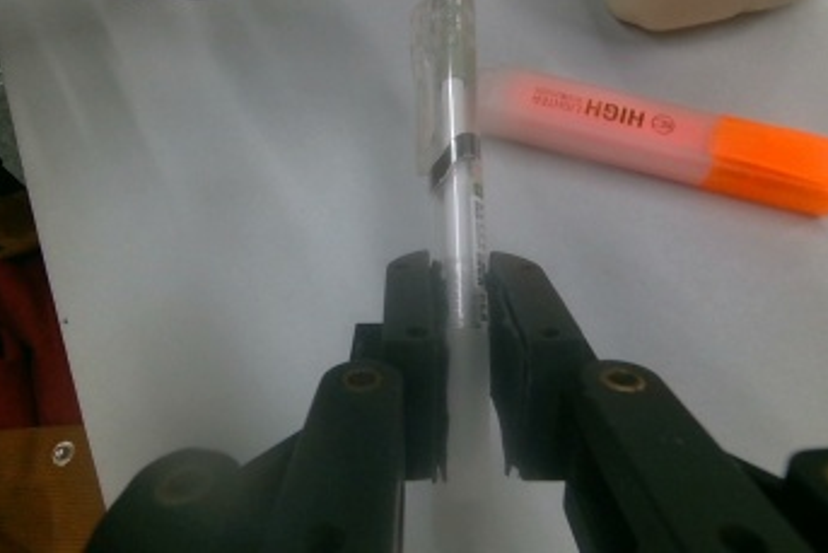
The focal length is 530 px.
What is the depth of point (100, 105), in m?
0.214
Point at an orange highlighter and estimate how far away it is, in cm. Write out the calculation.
Position in the image: (773, 165)
Endpoints: (655, 175), (671, 104)
Span in pixels = √((671 - 655)² + (175 - 104)²) = 73 px
Real span ≈ 2.3 cm
Distance = focal length × real span / span in pixels = 530 × 2.3 / 73 = 16.7 cm
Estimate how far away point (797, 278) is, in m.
0.161
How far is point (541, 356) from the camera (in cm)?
7.3
